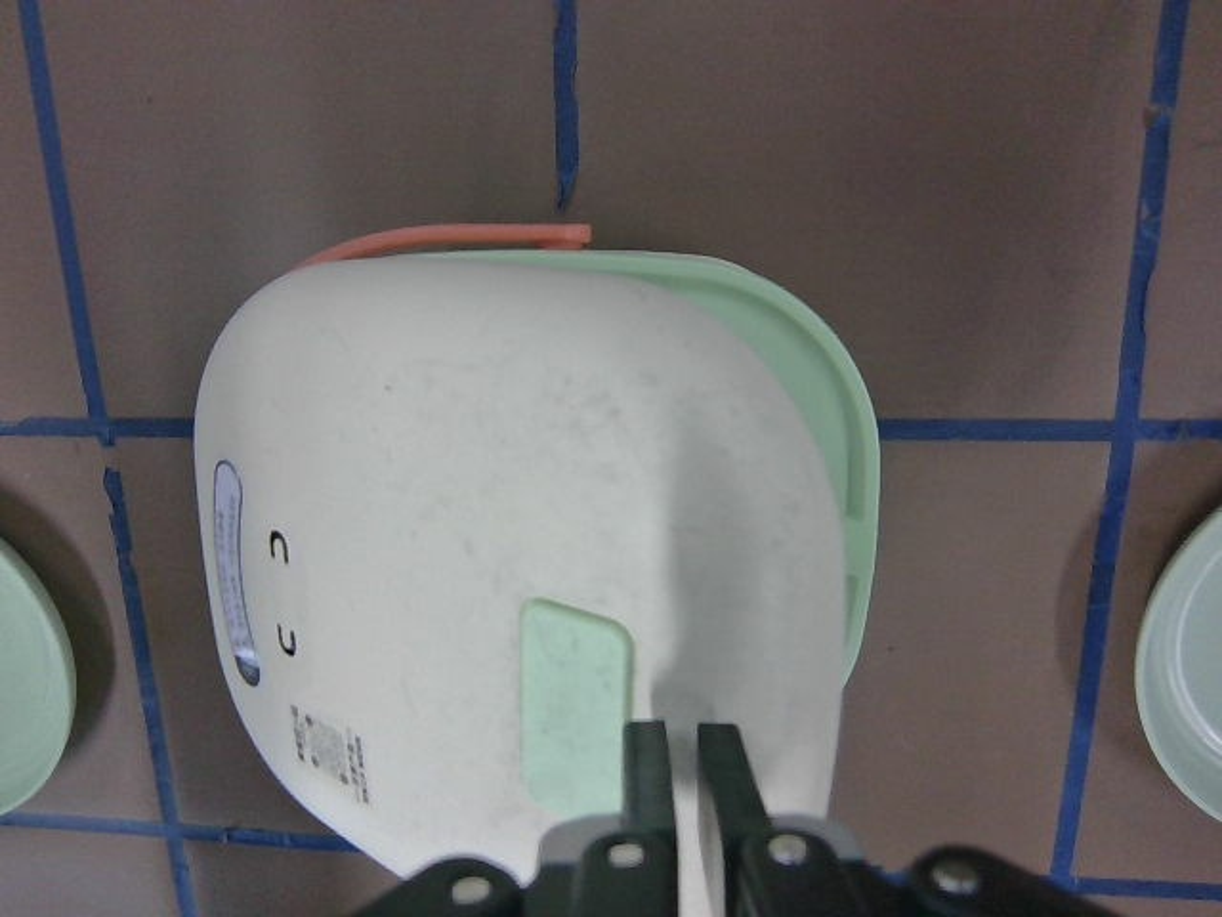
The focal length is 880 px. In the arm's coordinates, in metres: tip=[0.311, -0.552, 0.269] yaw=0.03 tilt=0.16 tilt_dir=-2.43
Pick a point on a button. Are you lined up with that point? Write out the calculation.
Button: pixel (575, 698)
Going straight down, the gripper lands at: (687, 727)
Error right in the image ~ -0.025 m
Error up in the image ~ 0.000 m
Image right, in the arm's axes = (cos(yaw), sin(yaw)) = (cos(0.03), sin(0.03)) = (1.000, 0.030)
Image up, in the arm's axes = (-sin(yaw), cos(yaw)) = (-0.030, 1.000)
Move = error right * image right + error up * image up = -0.025 * (1.000, 0.030) + 0.000 * (-0.030, 1.000) = (-0.025, -0.001) m
Target = tip + move = (0.311, -0.552) + (-0.025, -0.001) = (0.286, -0.553) m
Length of the move = sqrt((-0.025)**2 + (-0.001)**2) = 0.025 m
Lined up (within 0.02 m)? 0.025 >= 0.02, so no
